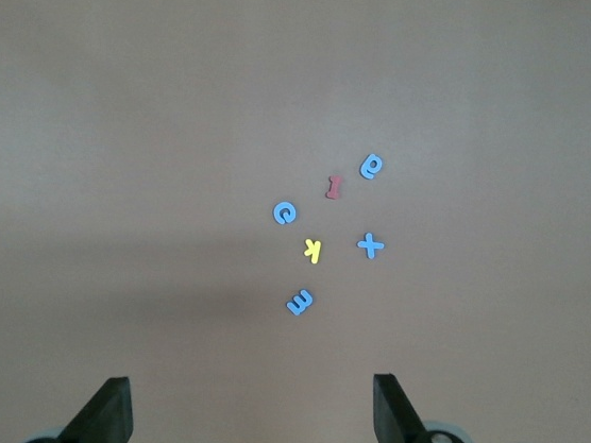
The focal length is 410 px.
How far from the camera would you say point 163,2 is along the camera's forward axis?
0.568 metres

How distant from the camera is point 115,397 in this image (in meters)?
0.130

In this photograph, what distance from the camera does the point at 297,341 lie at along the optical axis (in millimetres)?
616

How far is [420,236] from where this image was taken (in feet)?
1.967

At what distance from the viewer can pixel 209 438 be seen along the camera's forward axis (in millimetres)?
633

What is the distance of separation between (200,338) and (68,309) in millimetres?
209

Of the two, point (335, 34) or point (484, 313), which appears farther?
point (484, 313)

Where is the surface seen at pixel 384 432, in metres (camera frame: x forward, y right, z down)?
(0.130, 0.028, 0.068)

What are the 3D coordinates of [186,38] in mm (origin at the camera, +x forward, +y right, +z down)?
(573, -152, -255)

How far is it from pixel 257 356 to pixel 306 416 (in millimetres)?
123

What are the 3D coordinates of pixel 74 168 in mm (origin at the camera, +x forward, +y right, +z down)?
(592, -324, -78)

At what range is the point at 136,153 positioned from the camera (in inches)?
23.21

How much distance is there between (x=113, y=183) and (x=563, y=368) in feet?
2.369

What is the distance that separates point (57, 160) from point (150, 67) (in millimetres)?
194

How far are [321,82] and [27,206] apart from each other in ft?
1.544

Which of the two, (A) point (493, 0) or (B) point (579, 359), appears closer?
(A) point (493, 0)

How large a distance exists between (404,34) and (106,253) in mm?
528

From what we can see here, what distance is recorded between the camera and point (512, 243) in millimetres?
599

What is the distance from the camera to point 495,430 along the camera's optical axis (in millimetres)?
627

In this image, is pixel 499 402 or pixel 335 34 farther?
pixel 499 402

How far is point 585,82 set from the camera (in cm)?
57.6
